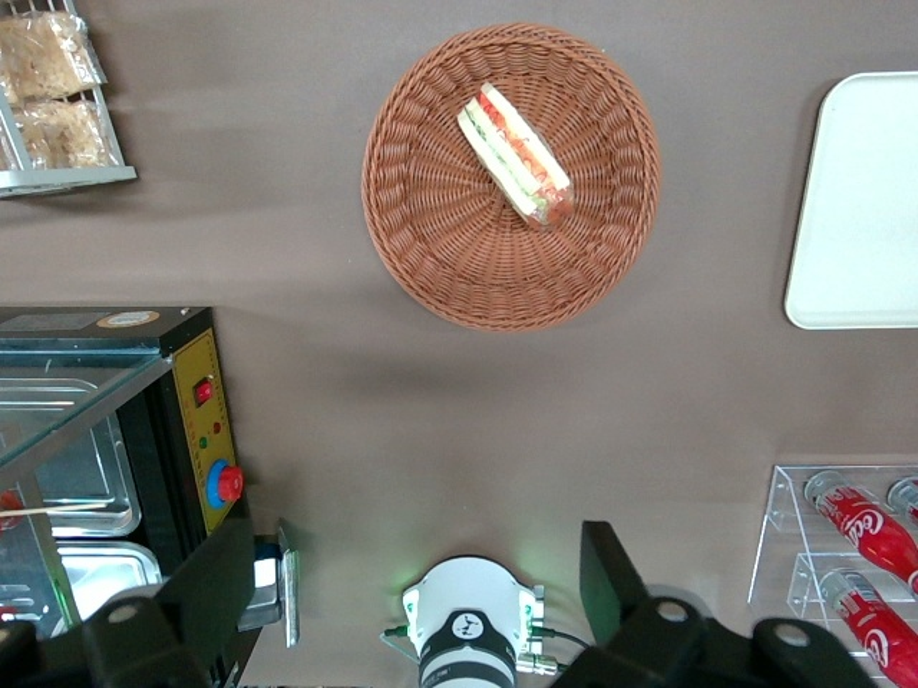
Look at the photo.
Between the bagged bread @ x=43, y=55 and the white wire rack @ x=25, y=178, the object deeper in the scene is the bagged bread.
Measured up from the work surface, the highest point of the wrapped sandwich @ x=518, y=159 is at one hundred thirty-three millimetres.
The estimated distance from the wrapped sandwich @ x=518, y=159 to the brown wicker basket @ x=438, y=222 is one hundred thirty-nine millimetres.
